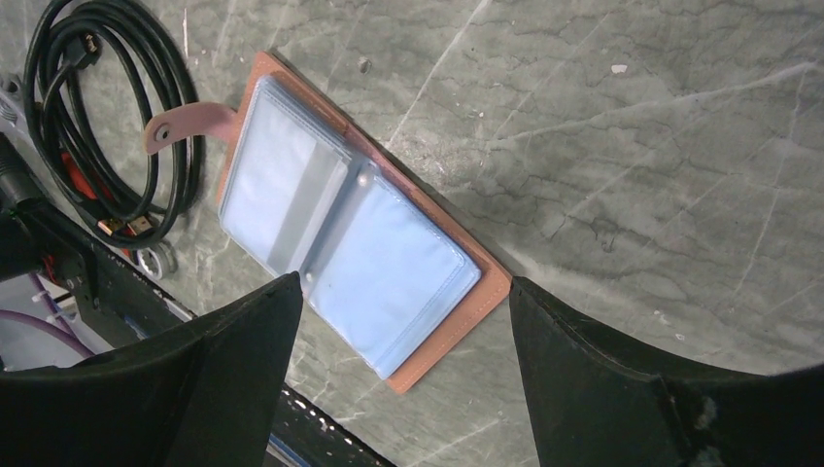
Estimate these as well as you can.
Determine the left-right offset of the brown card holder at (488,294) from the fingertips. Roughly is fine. 4 centimeters to the right
